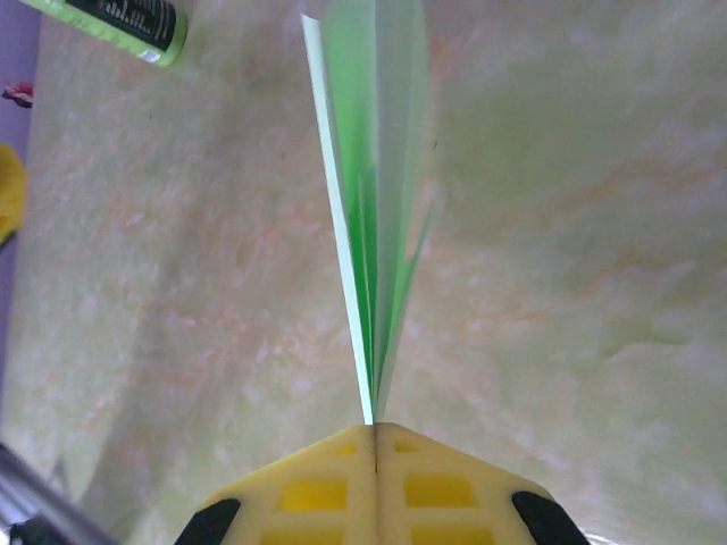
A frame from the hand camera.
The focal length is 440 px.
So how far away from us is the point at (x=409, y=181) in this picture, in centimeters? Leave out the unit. 22.5
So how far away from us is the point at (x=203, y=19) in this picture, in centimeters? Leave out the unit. 34.8
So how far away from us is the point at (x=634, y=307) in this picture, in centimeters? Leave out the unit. 16.3
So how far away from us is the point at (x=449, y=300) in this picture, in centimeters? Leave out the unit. 20.7
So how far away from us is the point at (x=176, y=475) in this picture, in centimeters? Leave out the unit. 32.3
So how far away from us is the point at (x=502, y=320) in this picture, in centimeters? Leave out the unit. 19.2
